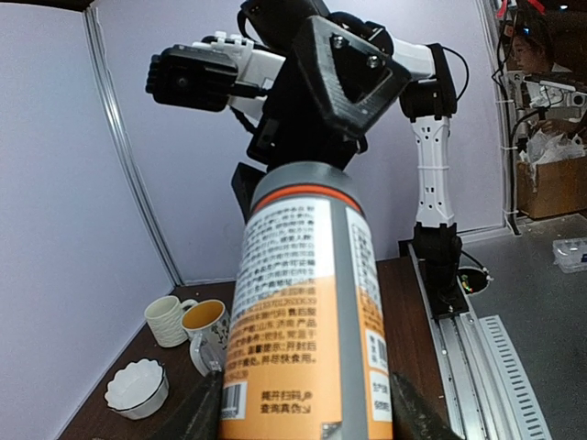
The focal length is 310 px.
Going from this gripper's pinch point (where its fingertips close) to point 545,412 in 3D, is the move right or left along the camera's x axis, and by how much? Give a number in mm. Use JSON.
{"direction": "right", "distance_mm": 317}

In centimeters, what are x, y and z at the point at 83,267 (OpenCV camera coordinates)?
(-53.7, 9.3, 62.5)

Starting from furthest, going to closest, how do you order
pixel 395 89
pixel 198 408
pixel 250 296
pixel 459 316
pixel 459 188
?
pixel 459 188
pixel 459 316
pixel 395 89
pixel 250 296
pixel 198 408

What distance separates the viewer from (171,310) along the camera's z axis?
62.1 centimetres

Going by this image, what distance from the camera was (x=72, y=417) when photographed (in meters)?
0.447

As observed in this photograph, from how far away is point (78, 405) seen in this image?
1.574 ft

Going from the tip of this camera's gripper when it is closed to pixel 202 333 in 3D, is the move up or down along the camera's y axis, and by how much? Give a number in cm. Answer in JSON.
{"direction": "down", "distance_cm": 11.8}

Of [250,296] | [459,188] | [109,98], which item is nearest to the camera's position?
[250,296]

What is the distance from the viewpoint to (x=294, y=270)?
8.9 cm

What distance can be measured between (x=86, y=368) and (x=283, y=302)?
0.749 m

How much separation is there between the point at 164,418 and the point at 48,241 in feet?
1.523

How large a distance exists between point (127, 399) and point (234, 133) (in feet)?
2.170

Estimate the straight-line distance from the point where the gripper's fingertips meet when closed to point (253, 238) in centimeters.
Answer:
5.5

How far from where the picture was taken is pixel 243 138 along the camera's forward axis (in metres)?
0.757

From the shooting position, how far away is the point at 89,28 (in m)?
0.659

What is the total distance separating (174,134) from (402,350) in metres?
0.766

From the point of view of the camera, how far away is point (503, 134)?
2.014 ft

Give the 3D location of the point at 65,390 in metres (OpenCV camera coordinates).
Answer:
(-0.517, 0.353, 0.475)

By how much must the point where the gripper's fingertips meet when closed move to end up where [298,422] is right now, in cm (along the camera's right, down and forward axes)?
(-0.2, -1.0, -3.3)

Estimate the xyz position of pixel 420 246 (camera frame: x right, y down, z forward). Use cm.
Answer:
(21.2, 3.0, 52.7)

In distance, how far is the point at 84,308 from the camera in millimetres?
600

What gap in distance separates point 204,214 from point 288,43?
28.06 inches

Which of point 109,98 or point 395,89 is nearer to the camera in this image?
point 395,89

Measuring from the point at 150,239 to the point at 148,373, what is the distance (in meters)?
0.489

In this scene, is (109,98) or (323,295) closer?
(323,295)

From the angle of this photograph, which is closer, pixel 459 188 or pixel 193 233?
pixel 459 188

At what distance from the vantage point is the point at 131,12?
0.646 meters
